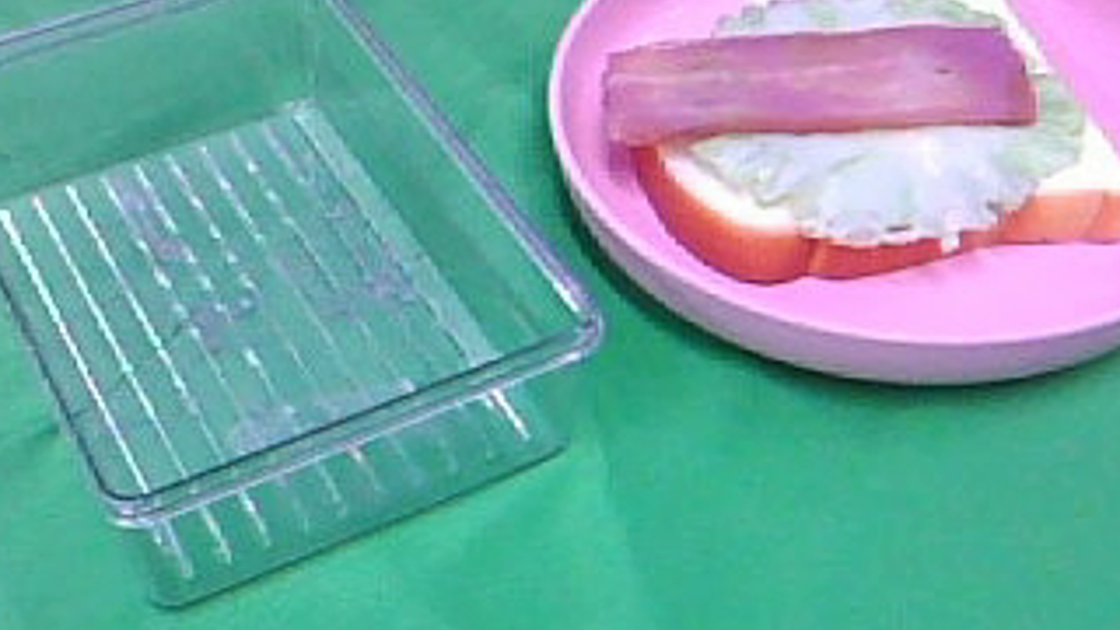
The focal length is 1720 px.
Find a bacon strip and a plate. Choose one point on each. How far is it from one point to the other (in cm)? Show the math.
Bacon strip: pixel (890, 75), depth ≈ 51.7 cm
Plate: pixel (985, 316), depth ≈ 49.4 cm
Gap in the image plane ≈ 7.7 cm
Depth gap = 51.7 - 49.4 = 2.3 cm
Total distance = sqrt(gap in the image plane^2 + depth gap^2) = sqrt(7.7^2 + 2.3^2) = 8.0 cm
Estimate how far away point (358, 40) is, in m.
0.519
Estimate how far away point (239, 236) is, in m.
0.529
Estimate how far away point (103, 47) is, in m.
0.529
